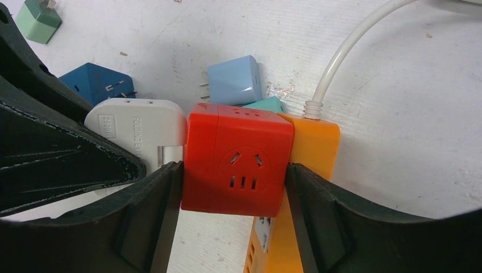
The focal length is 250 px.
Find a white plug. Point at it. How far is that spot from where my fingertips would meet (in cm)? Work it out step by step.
Where the fingertips would meet: pixel (234, 166), depth ≈ 14.9 cm
White plug: pixel (142, 123), depth ≈ 13.8 cm
Ahead = object depth − fingertip depth = 13.8 − 14.9 = -1.1 cm
Right of the fingertips ≈ -5.1 cm
Down from the fingertips ≈ -2.5 cm
Distance = √(ahead² + right² + down²) = √((-1.1)² + (-5.1)² + (-2.5)²) = 5.8 cm
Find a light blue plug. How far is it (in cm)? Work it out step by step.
Pixel: (233, 75)
Edge pixels: (209, 85), (260, 78)
Size in pixels = √((260 − 209)² + (85 − 78)²) = 51 px
Physical size ≈ 4.7 cm
Distance from the camera = focal length × physical size ÷ size in pixels = 250 × 4.7 ÷ 51 = 23.0 cm
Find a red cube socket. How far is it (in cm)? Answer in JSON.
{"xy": [240, 137], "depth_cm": 13.7}
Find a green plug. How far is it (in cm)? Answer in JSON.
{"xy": [39, 21], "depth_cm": 31.4}
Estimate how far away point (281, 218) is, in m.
0.156
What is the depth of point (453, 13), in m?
0.184
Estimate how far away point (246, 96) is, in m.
0.212
